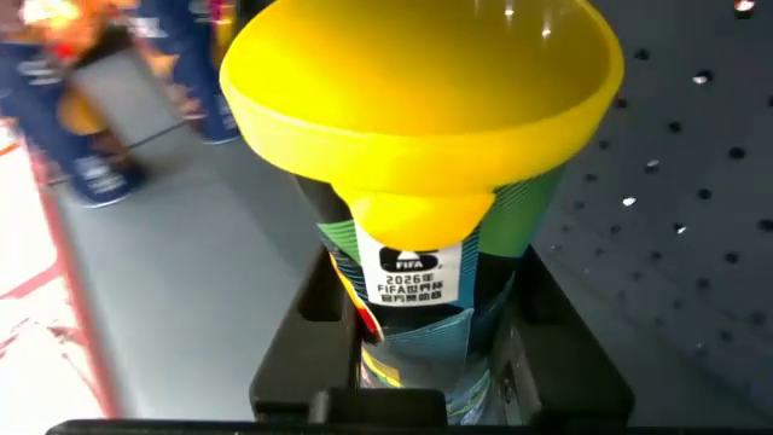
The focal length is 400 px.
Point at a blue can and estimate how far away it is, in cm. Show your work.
Location: (57, 121)
Opposite edges: (33, 145), (84, 102)
Apparent size = sqrt((84 - 33)**2 + (145 - 102)**2) = 67 px
Physical size ~ 5.1 cm
Depth = focal length * physical size / apparent size = 400 * 5.1 / 67 = 30.4 cm
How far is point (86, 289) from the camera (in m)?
0.31
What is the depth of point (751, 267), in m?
0.20
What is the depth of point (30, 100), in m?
0.29
